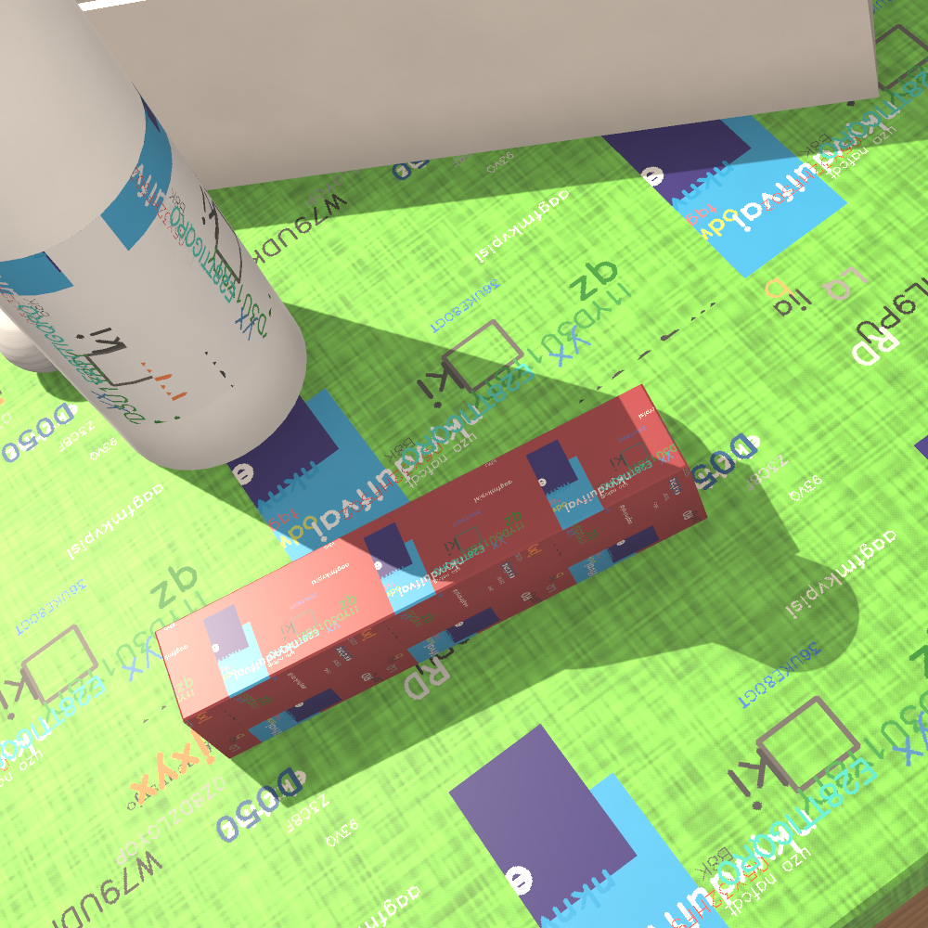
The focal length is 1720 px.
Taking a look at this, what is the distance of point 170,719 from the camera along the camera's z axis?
66.0cm

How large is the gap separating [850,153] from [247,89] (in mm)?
250

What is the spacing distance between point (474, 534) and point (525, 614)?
0.150 ft

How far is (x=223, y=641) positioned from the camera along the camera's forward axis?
61.9 cm

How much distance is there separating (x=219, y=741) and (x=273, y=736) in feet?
0.073

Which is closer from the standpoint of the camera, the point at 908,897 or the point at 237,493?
the point at 908,897

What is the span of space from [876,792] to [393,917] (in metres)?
0.171

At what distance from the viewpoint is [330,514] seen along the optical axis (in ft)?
2.239

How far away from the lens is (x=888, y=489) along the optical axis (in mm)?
619

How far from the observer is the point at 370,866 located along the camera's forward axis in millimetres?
609

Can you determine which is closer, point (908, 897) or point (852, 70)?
point (908, 897)

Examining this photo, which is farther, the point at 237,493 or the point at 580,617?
the point at 237,493

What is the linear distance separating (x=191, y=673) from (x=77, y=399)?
18.1 cm

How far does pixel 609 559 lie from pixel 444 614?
65 mm

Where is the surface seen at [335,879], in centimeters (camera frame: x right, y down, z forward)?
(-4.6, 14.8, 61.0)

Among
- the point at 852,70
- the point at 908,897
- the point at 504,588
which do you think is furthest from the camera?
the point at 852,70

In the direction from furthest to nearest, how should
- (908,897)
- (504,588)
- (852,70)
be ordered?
(852,70) → (504,588) → (908,897)

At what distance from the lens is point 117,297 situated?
608 millimetres

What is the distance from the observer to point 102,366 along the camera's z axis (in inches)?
25.20

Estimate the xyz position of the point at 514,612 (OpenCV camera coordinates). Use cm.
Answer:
(1.9, 5.5, 63.6)

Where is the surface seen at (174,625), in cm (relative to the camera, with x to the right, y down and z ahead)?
(-10.6, 5.9, 62.8)

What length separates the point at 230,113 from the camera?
0.734 meters

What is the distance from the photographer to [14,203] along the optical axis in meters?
0.557
